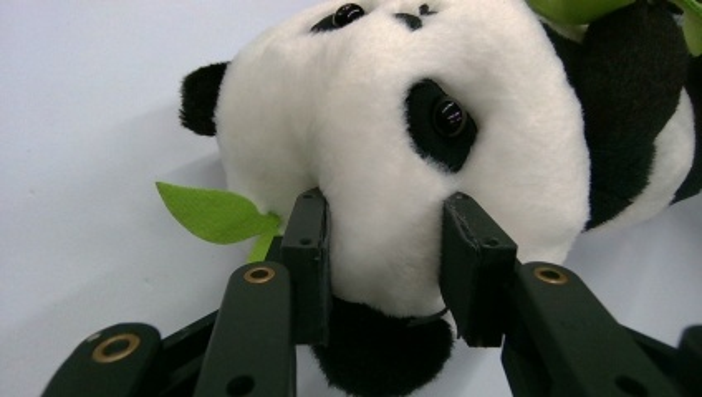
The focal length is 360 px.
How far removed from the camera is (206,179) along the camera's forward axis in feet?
0.55

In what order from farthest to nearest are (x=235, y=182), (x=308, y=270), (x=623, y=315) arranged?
(x=623, y=315) → (x=235, y=182) → (x=308, y=270)

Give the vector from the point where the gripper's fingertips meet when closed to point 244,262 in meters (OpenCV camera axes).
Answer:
(-0.055, 0.020, 0.038)

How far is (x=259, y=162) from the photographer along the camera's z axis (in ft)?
0.37

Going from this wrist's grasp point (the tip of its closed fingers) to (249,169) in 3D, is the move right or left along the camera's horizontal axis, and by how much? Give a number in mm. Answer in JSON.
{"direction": "left", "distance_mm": 43}

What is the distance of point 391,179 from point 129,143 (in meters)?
0.14

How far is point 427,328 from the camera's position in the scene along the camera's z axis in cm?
10.2

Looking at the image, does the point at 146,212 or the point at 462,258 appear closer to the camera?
the point at 462,258

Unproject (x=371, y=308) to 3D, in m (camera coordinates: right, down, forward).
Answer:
(0.006, 0.031, 0.100)

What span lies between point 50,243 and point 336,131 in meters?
0.12

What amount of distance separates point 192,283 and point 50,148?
0.289 feet

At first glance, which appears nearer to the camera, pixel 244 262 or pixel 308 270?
pixel 308 270

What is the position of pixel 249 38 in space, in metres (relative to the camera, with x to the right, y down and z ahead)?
(-0.064, -0.102, 0.230)

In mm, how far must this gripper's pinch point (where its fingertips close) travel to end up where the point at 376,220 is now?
23

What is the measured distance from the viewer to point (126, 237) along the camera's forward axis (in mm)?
143

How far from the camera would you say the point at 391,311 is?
98 mm

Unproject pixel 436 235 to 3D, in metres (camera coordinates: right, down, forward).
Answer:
(0.022, 0.010, 0.091)

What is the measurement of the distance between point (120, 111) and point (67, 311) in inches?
3.80

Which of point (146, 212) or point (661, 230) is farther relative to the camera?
point (661, 230)

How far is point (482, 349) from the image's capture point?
161 mm

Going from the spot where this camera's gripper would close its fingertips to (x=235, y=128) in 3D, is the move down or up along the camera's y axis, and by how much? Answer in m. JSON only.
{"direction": "up", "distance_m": 0.028}

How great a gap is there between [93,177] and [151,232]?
0.04m

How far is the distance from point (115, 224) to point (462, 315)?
13.8cm

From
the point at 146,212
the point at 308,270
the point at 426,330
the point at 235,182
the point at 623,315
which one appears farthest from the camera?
the point at 623,315

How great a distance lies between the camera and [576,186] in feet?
0.30

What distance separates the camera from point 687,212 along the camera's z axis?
269mm

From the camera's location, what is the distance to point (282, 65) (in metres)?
0.10
